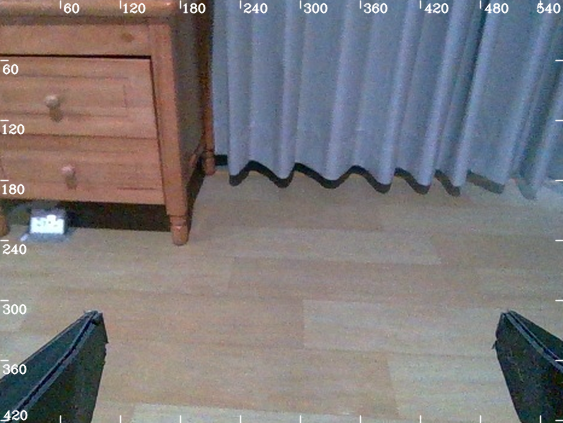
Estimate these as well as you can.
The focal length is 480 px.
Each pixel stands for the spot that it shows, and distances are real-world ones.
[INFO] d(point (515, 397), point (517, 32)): 1165 mm
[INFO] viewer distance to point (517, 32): 1074 mm
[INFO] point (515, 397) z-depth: 96 mm
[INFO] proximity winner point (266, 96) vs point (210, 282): Point (210, 282)
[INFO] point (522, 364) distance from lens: 93 mm
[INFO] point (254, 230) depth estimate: 1126 mm
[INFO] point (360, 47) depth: 1109 mm
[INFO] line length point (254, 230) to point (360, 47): 482 mm
